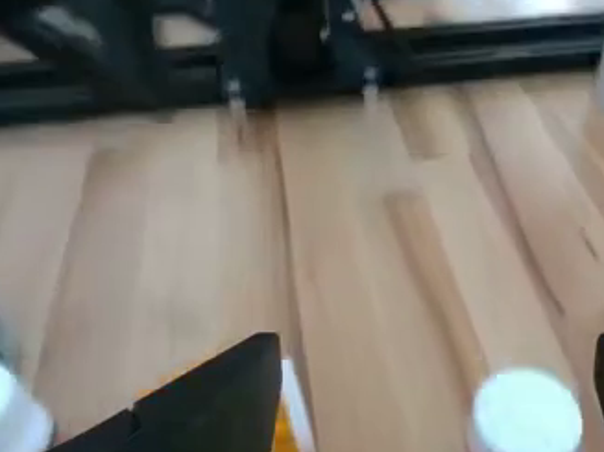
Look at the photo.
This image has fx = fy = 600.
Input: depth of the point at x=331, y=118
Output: 476 mm.
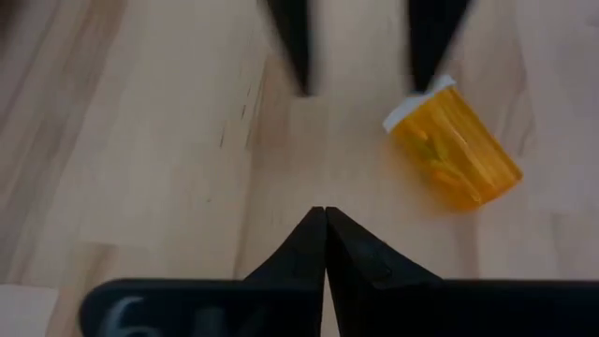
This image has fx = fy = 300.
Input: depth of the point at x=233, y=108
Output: 203 mm.
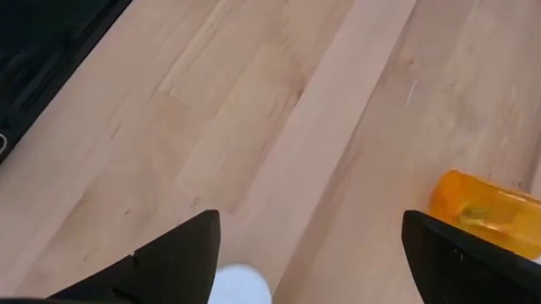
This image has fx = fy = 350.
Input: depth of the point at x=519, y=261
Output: 69 mm.
